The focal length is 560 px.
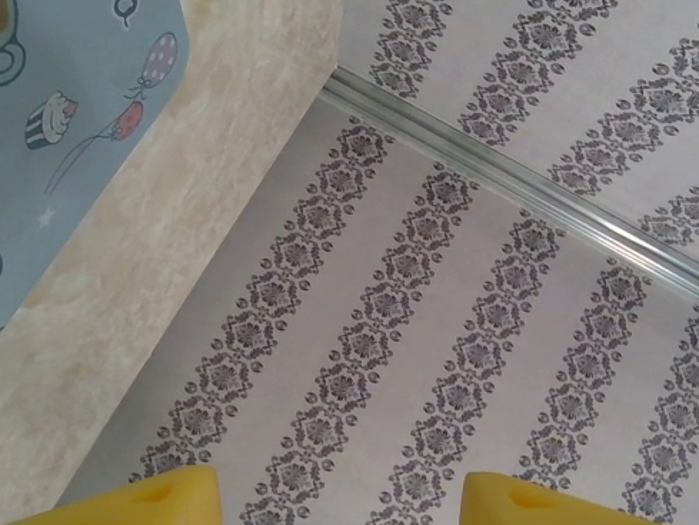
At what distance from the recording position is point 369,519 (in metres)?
0.646

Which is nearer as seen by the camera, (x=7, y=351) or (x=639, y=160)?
(x=7, y=351)

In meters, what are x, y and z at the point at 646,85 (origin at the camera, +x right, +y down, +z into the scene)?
(0.292, -0.174, 0.564)

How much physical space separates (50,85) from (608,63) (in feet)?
1.865

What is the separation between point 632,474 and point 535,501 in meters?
0.741

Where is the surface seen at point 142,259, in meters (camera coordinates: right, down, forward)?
(-0.162, -0.002, 0.437)

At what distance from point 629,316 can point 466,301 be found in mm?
225

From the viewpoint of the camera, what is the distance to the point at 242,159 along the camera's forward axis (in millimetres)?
553

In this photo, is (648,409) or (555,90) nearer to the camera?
(555,90)

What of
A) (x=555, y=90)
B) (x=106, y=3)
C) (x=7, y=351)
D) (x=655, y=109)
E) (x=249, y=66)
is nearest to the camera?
(x=106, y=3)

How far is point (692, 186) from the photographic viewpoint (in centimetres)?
64.9

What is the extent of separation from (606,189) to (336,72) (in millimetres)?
384

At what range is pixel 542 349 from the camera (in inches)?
28.74

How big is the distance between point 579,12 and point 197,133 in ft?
1.221

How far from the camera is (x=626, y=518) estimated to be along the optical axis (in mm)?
72

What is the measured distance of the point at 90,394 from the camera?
1.569 ft

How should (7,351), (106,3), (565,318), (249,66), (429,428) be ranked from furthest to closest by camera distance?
(565,318)
(429,428)
(249,66)
(7,351)
(106,3)

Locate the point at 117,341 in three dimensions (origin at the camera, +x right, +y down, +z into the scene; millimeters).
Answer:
(-199, 67, 474)

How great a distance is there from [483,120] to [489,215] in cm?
12.6

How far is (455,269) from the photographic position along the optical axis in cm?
74.7

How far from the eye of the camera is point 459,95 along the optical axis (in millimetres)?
709

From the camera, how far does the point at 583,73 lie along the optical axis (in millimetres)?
591
